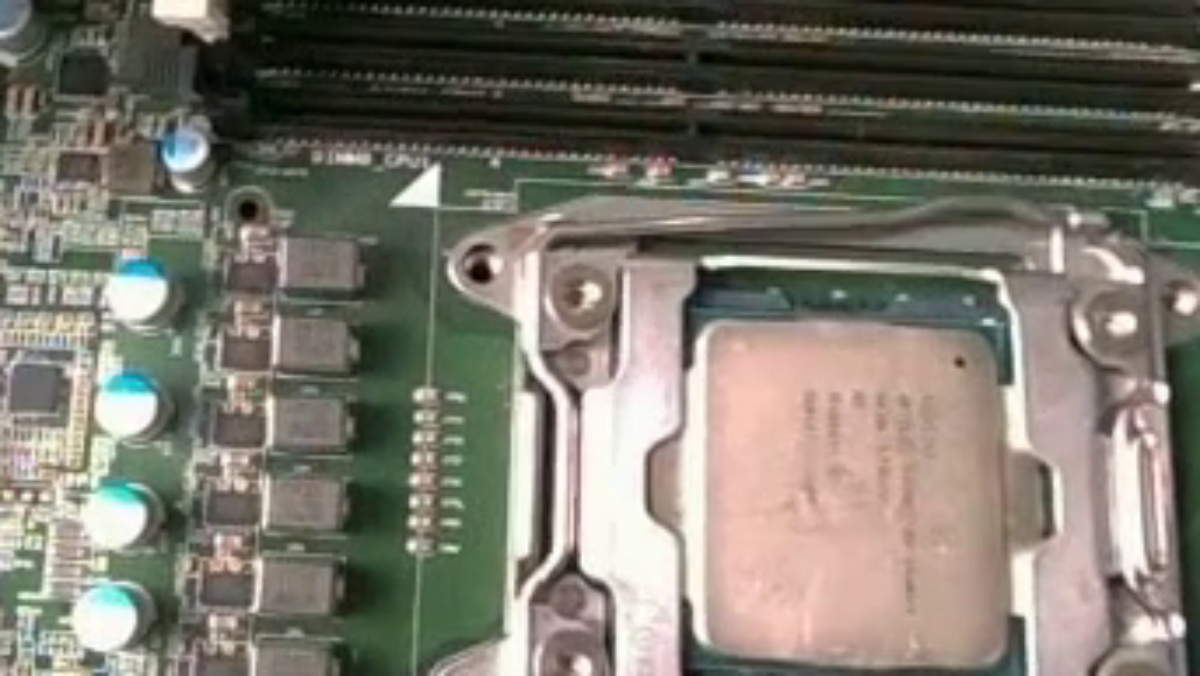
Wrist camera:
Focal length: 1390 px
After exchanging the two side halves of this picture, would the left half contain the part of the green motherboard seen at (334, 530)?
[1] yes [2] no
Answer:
[2]
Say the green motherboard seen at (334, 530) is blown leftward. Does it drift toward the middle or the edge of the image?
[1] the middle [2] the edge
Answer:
[2]
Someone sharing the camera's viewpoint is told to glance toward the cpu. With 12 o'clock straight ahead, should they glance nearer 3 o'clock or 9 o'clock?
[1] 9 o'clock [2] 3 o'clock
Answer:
[2]
